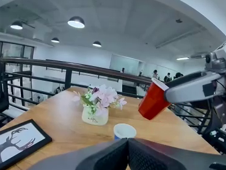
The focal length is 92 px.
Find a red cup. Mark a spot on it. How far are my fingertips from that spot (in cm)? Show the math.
Where the fingertips would meet: pixel (132, 137), depth ≈ 11.0 cm
Red cup: pixel (153, 100), depth ≈ 17.5 cm
Forward = object depth − fingertip depth = 17.5 − 11.0 = 6.5 cm
Right of the fingertips ≈ 4.5 cm
Down from the fingertips ≈ -4.4 cm
Distance = √(forward² + right² + down²) = √(6.5² + 4.5² + (-4.4)²) = 9.0 cm
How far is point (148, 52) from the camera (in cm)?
541.5
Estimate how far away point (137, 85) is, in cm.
640.4
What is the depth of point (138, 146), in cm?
8.7
